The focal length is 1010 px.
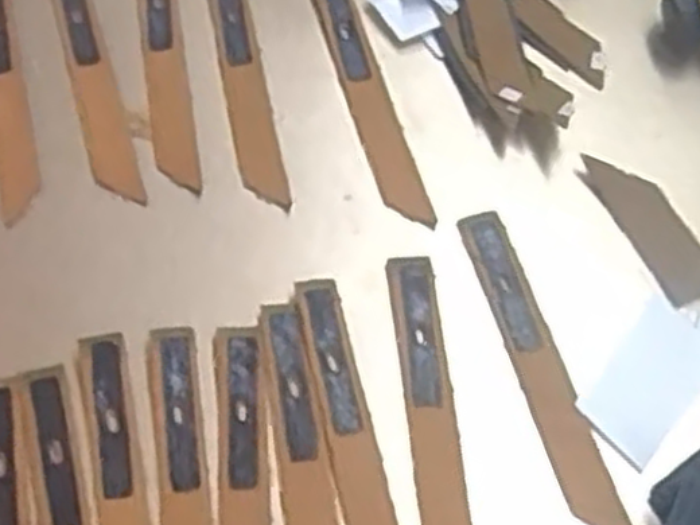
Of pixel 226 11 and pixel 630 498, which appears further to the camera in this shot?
pixel 226 11

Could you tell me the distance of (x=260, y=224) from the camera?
0.38 meters

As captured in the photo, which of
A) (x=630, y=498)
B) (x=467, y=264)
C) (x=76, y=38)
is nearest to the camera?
(x=630, y=498)

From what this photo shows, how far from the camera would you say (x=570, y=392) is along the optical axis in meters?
0.35

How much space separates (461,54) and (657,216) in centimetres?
10.2

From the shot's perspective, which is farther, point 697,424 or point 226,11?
point 226,11

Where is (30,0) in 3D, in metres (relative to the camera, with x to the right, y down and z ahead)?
(-0.137, -0.112, 0.424)

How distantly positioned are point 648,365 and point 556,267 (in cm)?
4.8

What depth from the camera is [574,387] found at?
0.35m

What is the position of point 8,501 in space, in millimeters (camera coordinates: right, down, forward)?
(-111, 78, 324)

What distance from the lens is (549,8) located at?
43.0 centimetres

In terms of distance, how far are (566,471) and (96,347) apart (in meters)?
0.17

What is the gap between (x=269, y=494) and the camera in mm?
329

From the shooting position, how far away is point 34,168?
38.6cm

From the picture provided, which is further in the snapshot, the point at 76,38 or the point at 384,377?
the point at 76,38

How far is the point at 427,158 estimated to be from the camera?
394 millimetres

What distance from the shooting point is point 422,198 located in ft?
1.26

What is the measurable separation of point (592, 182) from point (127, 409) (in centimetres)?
19.5

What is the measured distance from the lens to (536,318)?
362mm

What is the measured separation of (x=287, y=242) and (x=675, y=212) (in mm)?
147

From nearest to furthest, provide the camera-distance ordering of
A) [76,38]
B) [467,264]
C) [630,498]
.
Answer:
[630,498]
[467,264]
[76,38]

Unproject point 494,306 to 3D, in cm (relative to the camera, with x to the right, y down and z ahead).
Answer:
(5.2, 1.6, 36.6)

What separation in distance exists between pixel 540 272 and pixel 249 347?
111mm
